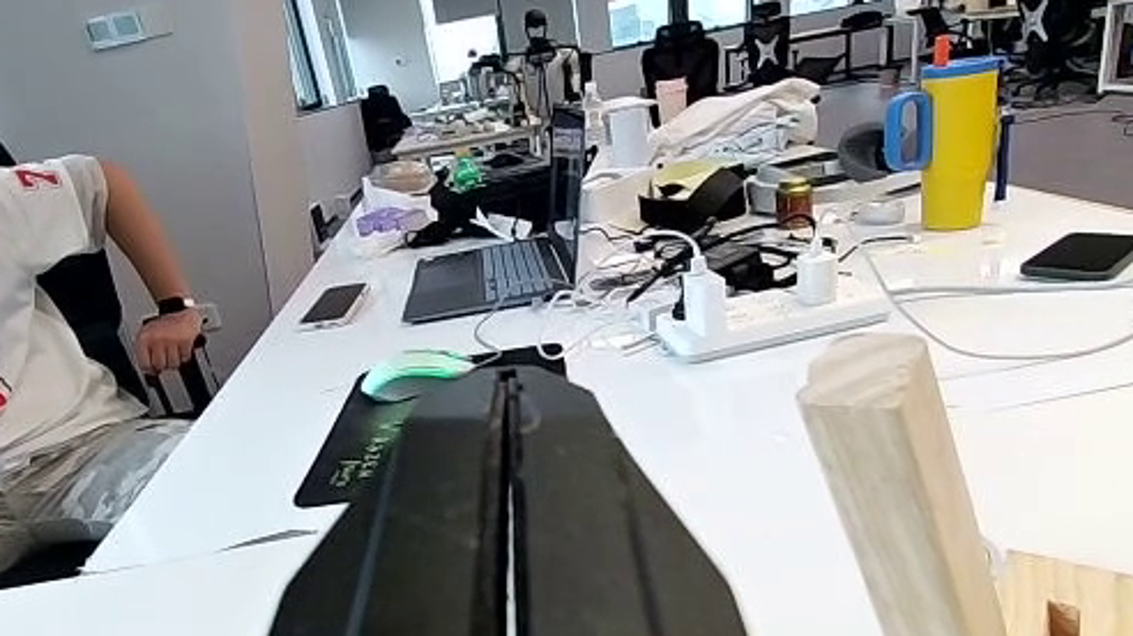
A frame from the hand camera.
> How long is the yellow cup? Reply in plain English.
Maybe 20.2 centimetres.
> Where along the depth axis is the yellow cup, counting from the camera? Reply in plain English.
The yellow cup sits about 85.7 centimetres away.
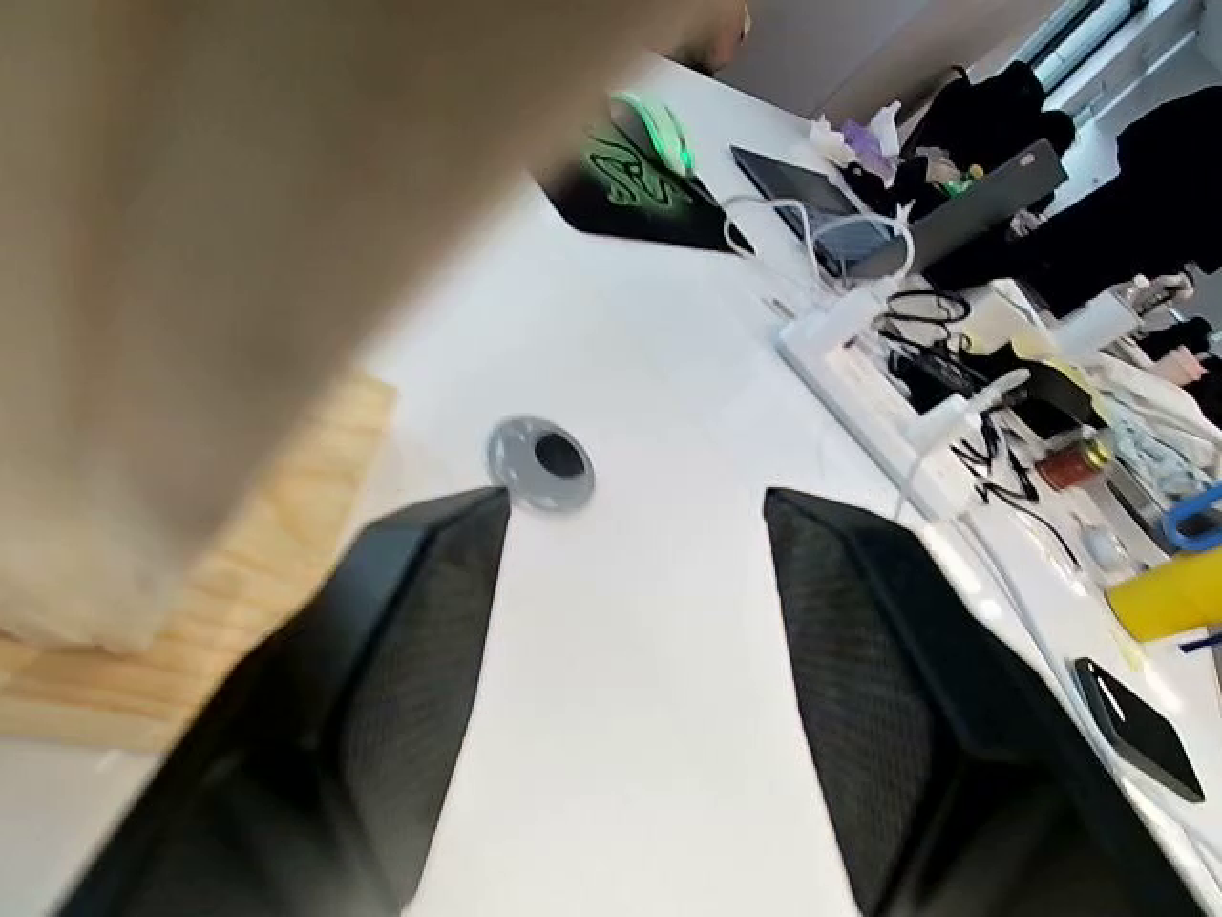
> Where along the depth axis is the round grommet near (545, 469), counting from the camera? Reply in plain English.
The round grommet near (545, 469) sits about 27.5 centimetres away.
